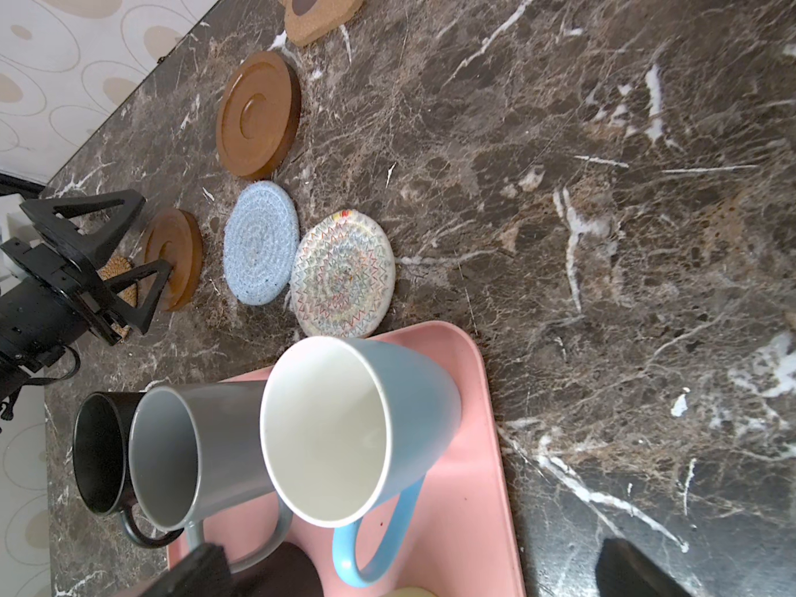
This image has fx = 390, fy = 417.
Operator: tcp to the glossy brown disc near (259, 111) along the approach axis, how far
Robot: about 361 millimeters
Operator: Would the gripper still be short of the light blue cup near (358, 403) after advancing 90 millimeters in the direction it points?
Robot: yes
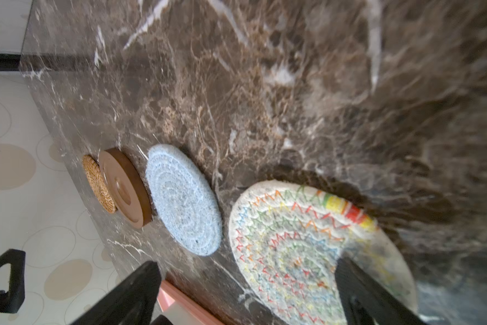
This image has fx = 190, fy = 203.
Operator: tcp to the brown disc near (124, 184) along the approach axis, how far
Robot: about 140 millimeters
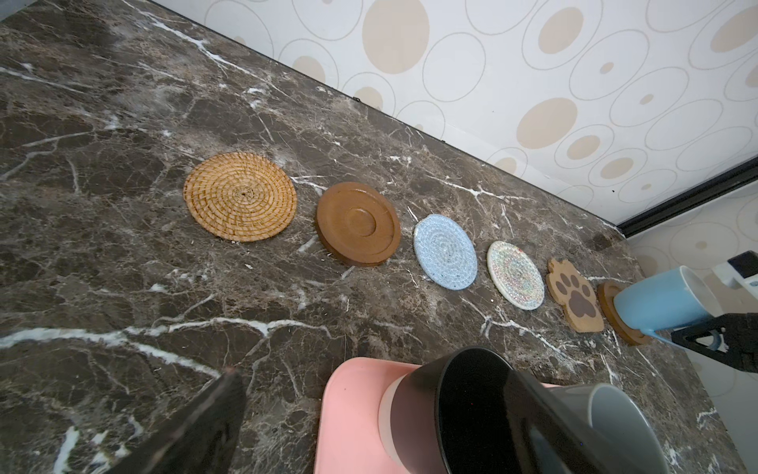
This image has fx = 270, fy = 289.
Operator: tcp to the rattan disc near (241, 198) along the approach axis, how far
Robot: about 206 millimeters
